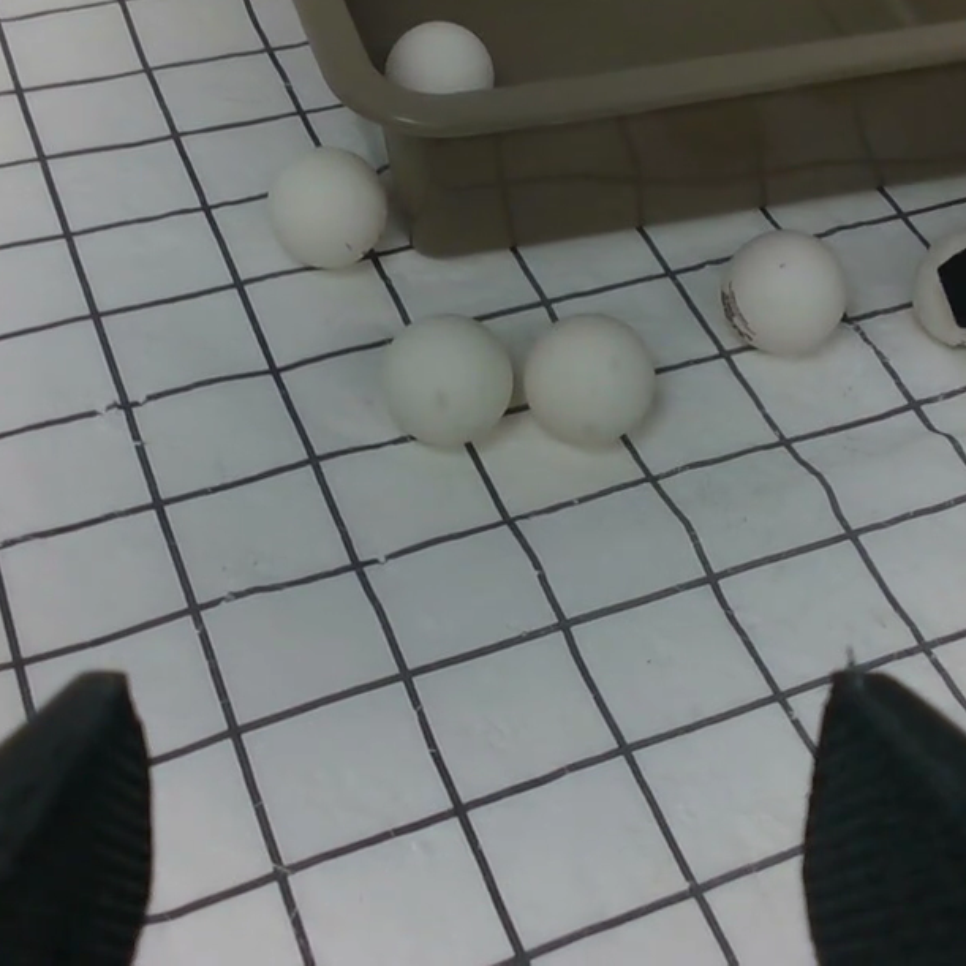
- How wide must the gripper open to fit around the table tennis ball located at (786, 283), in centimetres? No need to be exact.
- Somewhere near 4 cm.
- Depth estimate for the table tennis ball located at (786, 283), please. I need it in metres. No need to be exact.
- It's roughly 0.45 m from the lens.
